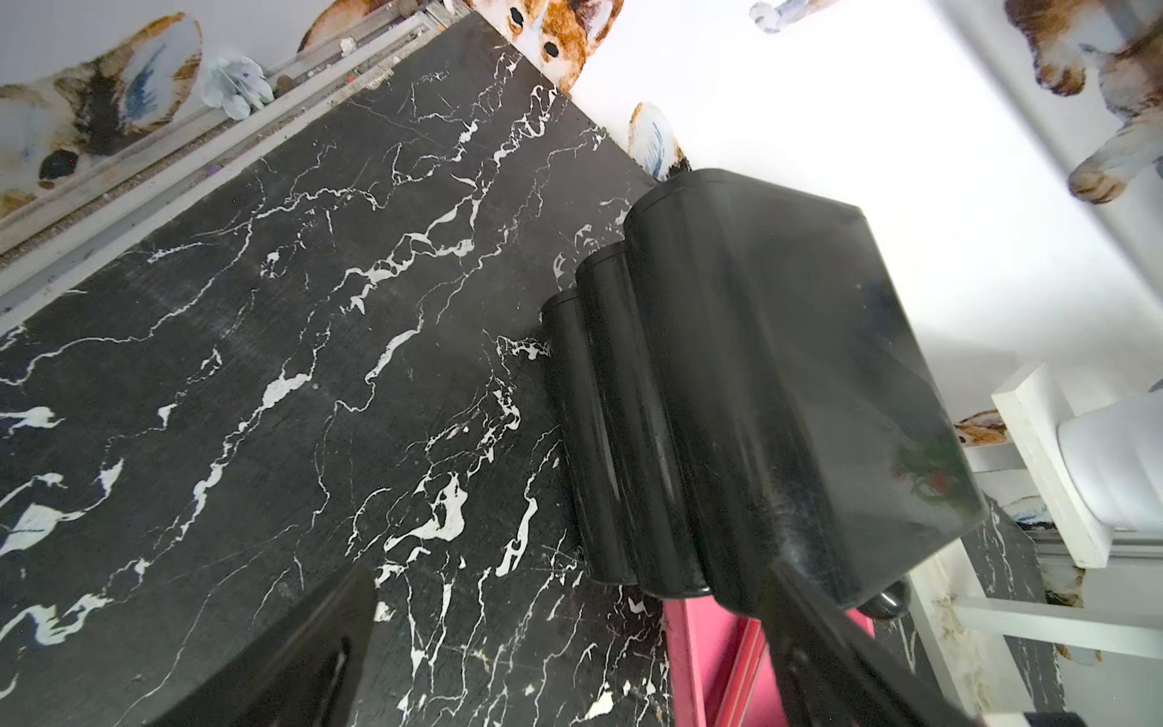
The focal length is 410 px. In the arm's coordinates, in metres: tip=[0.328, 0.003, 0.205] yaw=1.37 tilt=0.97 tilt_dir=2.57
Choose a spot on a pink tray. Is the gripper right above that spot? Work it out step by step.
Pink tray: at (704, 629)
Where the gripper would land: (423, 561)
Offset right in the picture ≈ 0.146 m
Offset up in the picture ≈ -0.034 m
Picture right, in the arm's axes = (cos(yaw), sin(yaw)) = (cos(1.37), sin(1.37)) = (0.199, 0.980)
Picture up, in the arm's axes = (-sin(yaw), cos(yaw)) = (-0.980, 0.199)
Move = offset right × picture right + offset up × picture up = 0.146 × (0.199, 0.980) + (-0.034) × (-0.980, 0.199) = (0.062, 0.136) m
New position = tip + move = (0.328, 0.003) + (0.062, 0.136) = (0.390, 0.139) m
Distance to move = √(0.062² + 0.136²) = 0.149 m
Lined up (within 0.02 m)? 0.149 ≥ 0.02, so no
